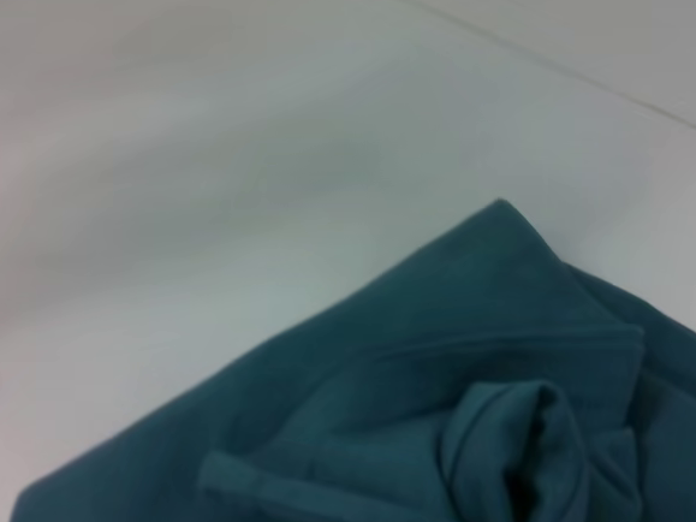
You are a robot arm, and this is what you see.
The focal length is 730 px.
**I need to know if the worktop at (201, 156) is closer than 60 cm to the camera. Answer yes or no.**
yes

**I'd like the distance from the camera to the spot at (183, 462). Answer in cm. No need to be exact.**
roughly 22 cm

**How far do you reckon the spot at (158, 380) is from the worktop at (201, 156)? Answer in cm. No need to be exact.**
roughly 15 cm

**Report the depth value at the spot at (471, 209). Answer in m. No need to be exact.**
roughly 0.36 m

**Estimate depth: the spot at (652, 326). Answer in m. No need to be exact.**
roughly 0.28 m

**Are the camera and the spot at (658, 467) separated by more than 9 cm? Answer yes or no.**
yes

